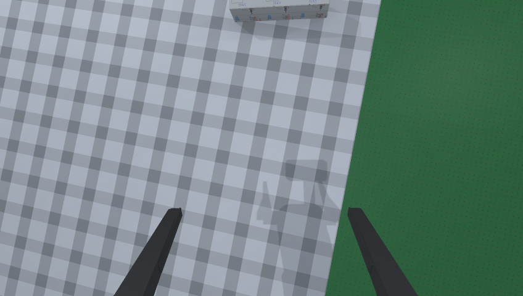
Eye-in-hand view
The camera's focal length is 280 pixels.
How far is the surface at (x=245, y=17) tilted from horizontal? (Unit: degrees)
90°
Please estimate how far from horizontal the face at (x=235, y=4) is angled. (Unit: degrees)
0°
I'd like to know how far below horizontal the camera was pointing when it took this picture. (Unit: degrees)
83°
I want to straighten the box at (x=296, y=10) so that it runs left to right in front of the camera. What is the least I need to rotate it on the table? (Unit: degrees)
0°
